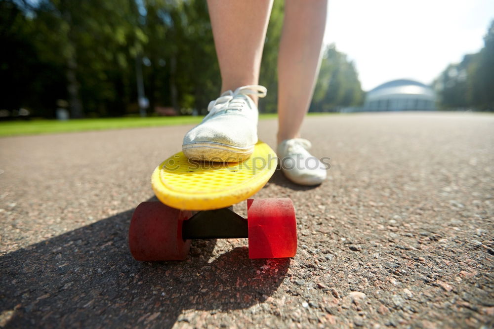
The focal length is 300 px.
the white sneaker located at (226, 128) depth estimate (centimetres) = 39.9
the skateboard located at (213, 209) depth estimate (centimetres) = 34.3
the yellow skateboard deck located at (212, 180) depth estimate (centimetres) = 34.3
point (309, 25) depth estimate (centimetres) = 59.3
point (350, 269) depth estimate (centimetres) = 35.6
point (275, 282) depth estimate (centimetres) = 33.9
